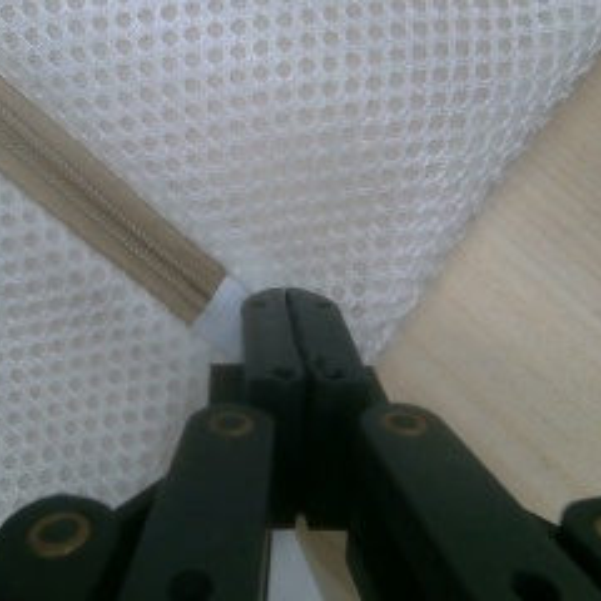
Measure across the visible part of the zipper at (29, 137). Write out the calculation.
Physical size ≈ 1.4 cm
Opposite edges: (3, 169), (48, 116)
Size in pixels = √((48 − 3)² + (169 − 116)²) = 70 px
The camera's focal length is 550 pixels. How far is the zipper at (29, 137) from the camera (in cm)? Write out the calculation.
Depth = focal length × physical size ÷ size in pixels = 550 × 1.4 ÷ 70 = 11.0 cm
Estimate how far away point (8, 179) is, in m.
0.109
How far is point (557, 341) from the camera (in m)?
0.110
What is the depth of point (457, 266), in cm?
11.2
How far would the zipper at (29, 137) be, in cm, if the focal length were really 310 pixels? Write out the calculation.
Depth = focal length × physical size ÷ size in pixels = 310 × 1.4 ÷ 70 = 6.2 cm
